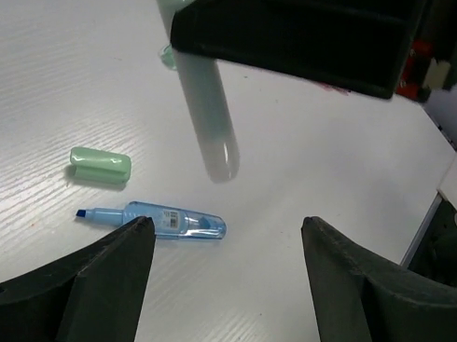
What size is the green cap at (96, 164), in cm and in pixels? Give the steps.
Actual size ~ 4.2 cm
Edges: (71, 161), (130, 170)
Size in pixels = sqrt((130 - 71)**2 + (170 - 161)**2) = 60 px
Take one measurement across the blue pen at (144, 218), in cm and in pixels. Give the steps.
Actual size ~ 10.7 cm
Edges: (90, 209), (224, 232)
Size in pixels = sqrt((224 - 90)**2 + (232 - 209)**2) = 136 px
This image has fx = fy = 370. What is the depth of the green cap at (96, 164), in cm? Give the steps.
Depth = focal length * actual size / size in pixels = 370 * 4.2 / 60 = 25.9 cm
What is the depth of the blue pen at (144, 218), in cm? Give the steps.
Depth = focal length * actual size / size in pixels = 370 * 10.7 / 136 = 29.1 cm
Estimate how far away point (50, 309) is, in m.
0.067
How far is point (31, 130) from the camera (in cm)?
26.6
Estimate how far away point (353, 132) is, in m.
0.473
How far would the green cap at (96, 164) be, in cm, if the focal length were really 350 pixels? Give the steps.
Depth = focal length * actual size / size in pixels = 350 * 4.2 / 60 = 24.5 cm
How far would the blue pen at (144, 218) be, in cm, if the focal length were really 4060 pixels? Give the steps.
Depth = focal length * actual size / size in pixels = 4060 * 10.7 / 136 = 319.4 cm
